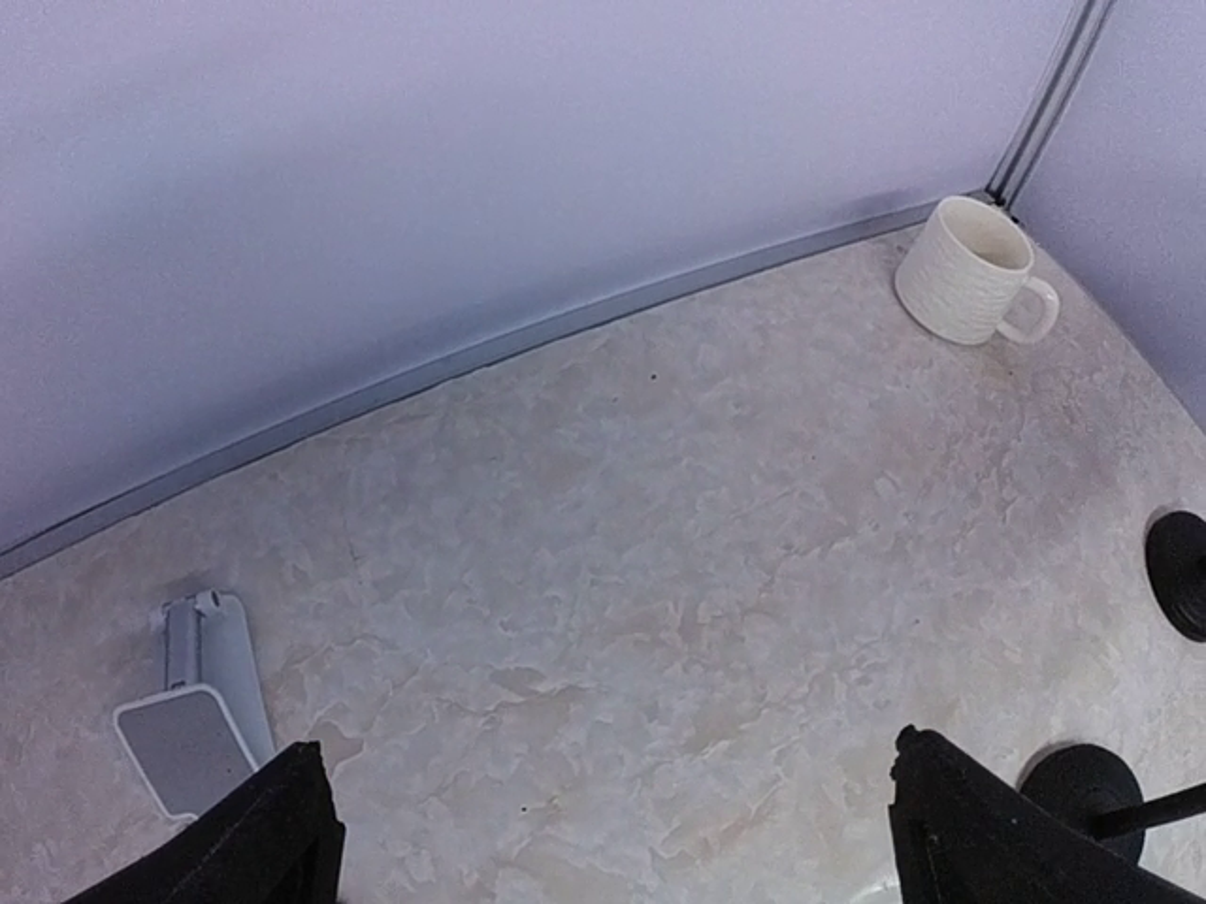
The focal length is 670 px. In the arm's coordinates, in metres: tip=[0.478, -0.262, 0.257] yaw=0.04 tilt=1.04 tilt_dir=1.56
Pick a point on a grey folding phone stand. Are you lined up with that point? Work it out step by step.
Grey folding phone stand: pixel (198, 735)
Spot straight below the gripper: (577, 826)
Error right in the picture ≈ -0.182 m
Error up in the picture ≈ 0.023 m
Picture right, in the arm's axes = (cos(yaw), sin(yaw)) = (cos(0.04), sin(0.04)) = (0.999, 0.040)
Picture up, in the arm's axes = (-sin(yaw), cos(yaw)) = (-0.040, 0.999)
Move = error right × picture right + error up × picture up = -0.182 × (0.999, 0.040) + 0.023 × (-0.040, 0.999) = (-0.183, 0.016) m
Target = tip + move = (0.478, -0.262) + (-0.183, 0.016) = (0.295, -0.246) m
Length of the move = √((-0.183)² + 0.016²) = 0.184 m
Lined up (within 0.02 m)? 0.184 ≥ 0.02, so no
